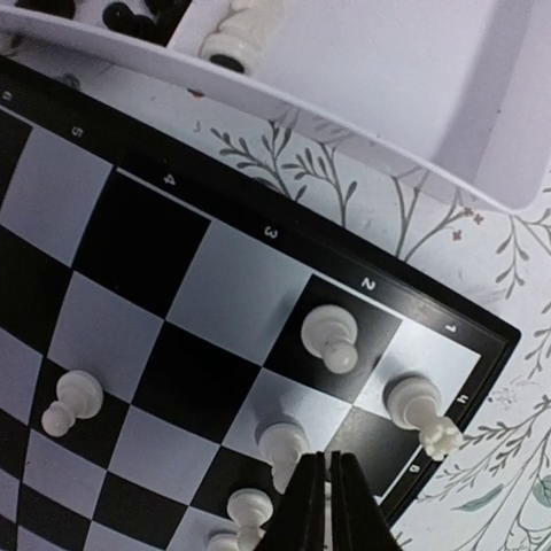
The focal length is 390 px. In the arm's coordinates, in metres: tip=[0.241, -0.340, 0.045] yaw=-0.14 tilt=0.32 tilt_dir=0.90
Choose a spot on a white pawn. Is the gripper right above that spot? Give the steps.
White pawn: at (79, 390)
Where the gripper would land: (316, 421)
Error right in the image ≈ -0.072 m
Error up in the image ≈ 0.015 m
Image right, in the arm's axes = (cos(yaw), sin(yaw)) = (cos(-0.14), sin(-0.14)) = (0.990, -0.140)
Image up, in the arm's axes = (-sin(yaw), cos(yaw)) = (0.140, 0.990)
Move = error right × image right + error up × image up = -0.072 × (0.990, -0.140) + 0.015 × (0.140, 0.990) = (-0.069, 0.025) m
Target = tip + move = (0.241, -0.340) + (-0.069, 0.025) = (0.172, -0.315) m
Length of the move = √((-0.069)² + 0.025²) = 0.073 m
Lined up (within 0.02 m)? 0.073 ≥ 0.02, so no
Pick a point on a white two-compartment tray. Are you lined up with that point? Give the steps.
White two-compartment tray: at (451, 88)
Where the gripper would land: (316, 421)
Error right in the image ≈ 0.050 m
Error up in the image ≈ 0.108 m
Image right, in the arm's axes = (cos(yaw), sin(yaw)) = (cos(-0.14), sin(-0.14)) = (0.990, -0.140)
Image up, in the arm's axes = (-sin(yaw), cos(yaw)) = (0.140, 0.990)
Move = error right × image right + error up × image up = 0.050 × (0.990, -0.140) + 0.108 × (0.140, 0.990) = (0.065, 0.100) m
Target = tip + move = (0.241, -0.340) + (0.065, 0.100) = (0.306, -0.240) m
Length of the move = √(0.065² + 0.100²) = 0.119 m
Lined up (within 0.02 m)? 0.119 ≥ 0.02, so no
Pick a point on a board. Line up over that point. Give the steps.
Board: at (127, 261)
Where the gripper would land: (316, 421)
Error right in the image ≈ -0.053 m
Error up in the image ≈ 0.053 m
Image right, in the arm's axes = (cos(yaw), sin(yaw)) = (cos(-0.14), sin(-0.14)) = (0.990, -0.140)
Image up, in the arm's axes = (-sin(yaw), cos(yaw)) = (0.140, 0.990)
Move = error right × image right + error up × image up = -0.053 × (0.990, -0.140) + 0.053 × (0.140, 0.990) = (-0.045, 0.060) m
Target = tip + move = (0.241, -0.340) + (-0.045, 0.060) = (0.196, -0.280) m
Length of the move = √((-0.045)² + 0.060²) = 0.075 m
Lined up before moving (within 0.02 m)? 0.075 ≥ 0.02, so no
